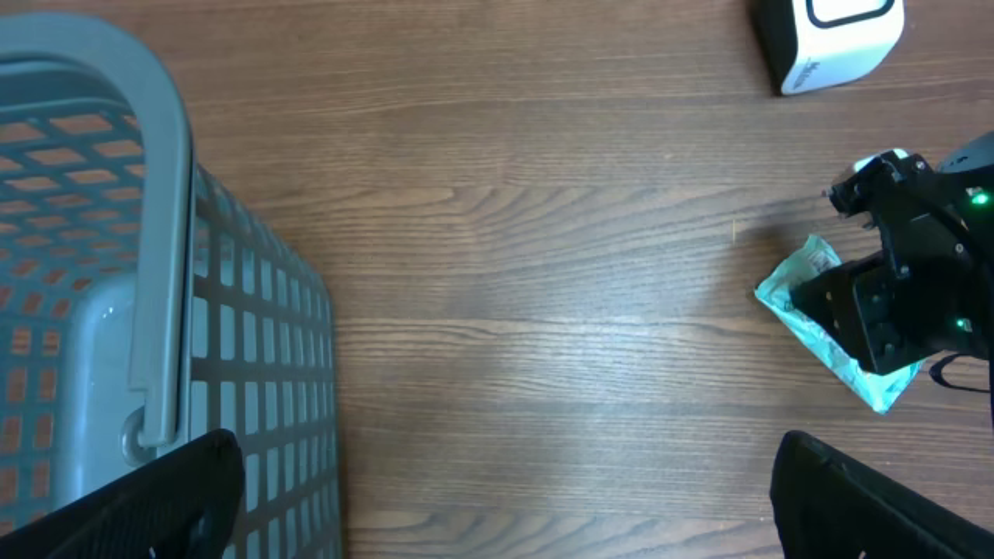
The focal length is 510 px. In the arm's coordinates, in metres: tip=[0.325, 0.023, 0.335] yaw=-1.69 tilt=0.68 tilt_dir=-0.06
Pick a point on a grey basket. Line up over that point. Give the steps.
Grey basket: pixel (166, 308)
Going straight down, the gripper lands at: (515, 408)
Error right in the image: about -0.114 m
Error up in the image: about 0.039 m
Image right, in the arm's axes = (cos(yaw), sin(yaw)) = (cos(-1.69), sin(-1.69)) = (-0.119, -0.993)
Image up, in the arm's axes = (-sin(yaw), cos(yaw)) = (0.993, -0.119)
Move = error right * image right + error up * image up = -0.114 * (-0.119, -0.993) + 0.039 * (0.993, -0.119) = (0.052, 0.109) m
Goal = tip + move = (0.325, 0.023) + (0.052, 0.109) = (0.377, 0.132) m
Distance to move = sqrt(0.052^2 + 0.109^2) = 0.121 m
Already lined up (within 0.02 m)? 0.121 >= 0.02, so no
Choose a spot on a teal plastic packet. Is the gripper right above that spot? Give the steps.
Teal plastic packet: pixel (878, 388)
Going straight down, the gripper lands at: (515, 408)
Error right in the image: about 0.273 m
Error up in the image: about 0.017 m
Image right, in the arm's axes = (cos(yaw), sin(yaw)) = (cos(-1.69), sin(-1.69)) = (-0.119, -0.993)
Image up, in the arm's axes = (-sin(yaw), cos(yaw)) = (0.993, -0.119)
Move = error right * image right + error up * image up = 0.273 * (-0.119, -0.993) + 0.017 * (0.993, -0.119) = (-0.016, -0.273) m
Goal = tip + move = (0.325, 0.023) + (-0.016, -0.273) = (0.309, -0.250) m
Distance to move = sqrt((-0.016)^2 + (-0.273)^2) = 0.273 m
Lined up (within 0.02 m)? 0.273 >= 0.02, so no
